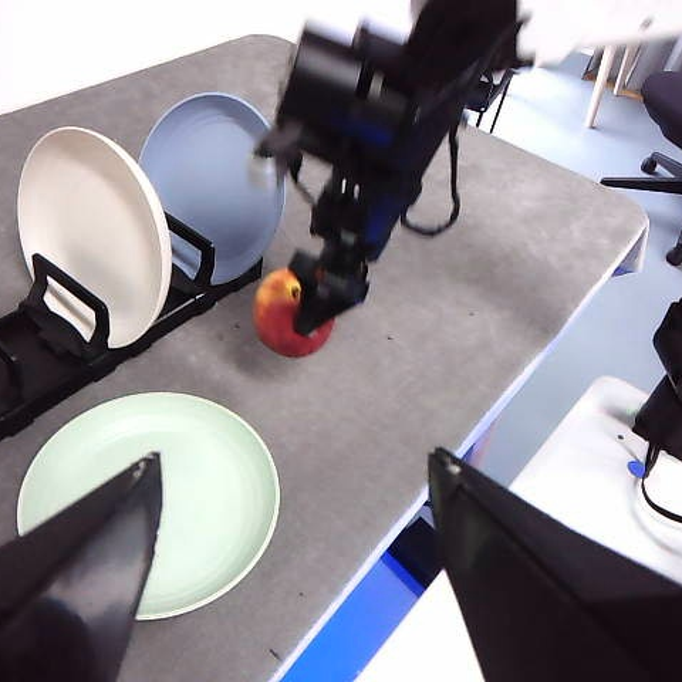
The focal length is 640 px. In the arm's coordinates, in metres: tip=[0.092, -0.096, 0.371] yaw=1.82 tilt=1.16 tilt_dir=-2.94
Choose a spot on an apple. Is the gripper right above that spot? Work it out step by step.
Apple: pixel (277, 297)
Going straight down, the gripper lands: below the image
Offset right in the image: about 0.010 m
Offset up in the image: about 0.360 m
Image right, in the arm's axes = (cos(yaw), sin(yaw)) = (cos(1.82), sin(1.82)) = (-0.247, 0.969)
Image up, in the arm's axes = (-sin(yaw), cos(yaw)) = (-0.969, -0.247)
Move = offset right * image right + offset up * image up = 0.010 * (-0.247, 0.969) + 0.360 * (-0.969, -0.247) = (-0.351, -0.079) m
Goal = tip + move = (0.092, -0.096) + (-0.351, -0.079) = (-0.259, -0.175) m
Distance to move = sqrt((-0.351)^2 + (-0.079)^2) = 0.360 m
Lined up (within 0.02 m)? 0.360 >= 0.02, so no
